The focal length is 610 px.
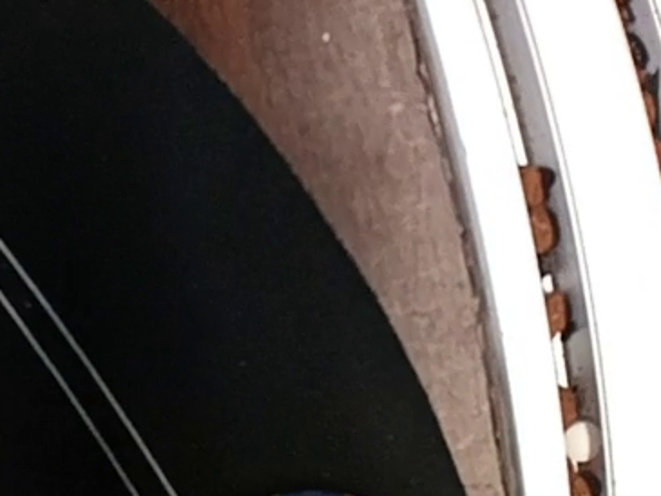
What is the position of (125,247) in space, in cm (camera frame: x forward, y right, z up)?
(9.2, -3.2, 0.0)

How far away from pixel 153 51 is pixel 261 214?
0.032 meters

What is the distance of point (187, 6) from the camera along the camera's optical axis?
0.312 feet

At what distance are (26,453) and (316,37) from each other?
8.5 cm

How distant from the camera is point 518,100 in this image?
3.93 inches

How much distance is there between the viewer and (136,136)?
9.2cm

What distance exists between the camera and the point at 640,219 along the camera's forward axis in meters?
0.101

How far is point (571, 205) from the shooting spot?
0.100 metres

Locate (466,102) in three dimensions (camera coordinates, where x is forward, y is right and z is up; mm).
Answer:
(99, 23, 24)

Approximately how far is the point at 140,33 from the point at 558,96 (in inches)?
2.82

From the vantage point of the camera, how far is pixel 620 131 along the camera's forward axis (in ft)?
0.332

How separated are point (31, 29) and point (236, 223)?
49 millimetres

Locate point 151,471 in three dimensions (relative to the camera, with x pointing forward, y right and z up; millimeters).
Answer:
(92, -29, -36)

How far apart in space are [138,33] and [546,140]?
7.1 cm

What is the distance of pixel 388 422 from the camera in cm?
9.6

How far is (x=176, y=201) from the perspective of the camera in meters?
0.093

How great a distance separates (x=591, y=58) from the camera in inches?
3.96
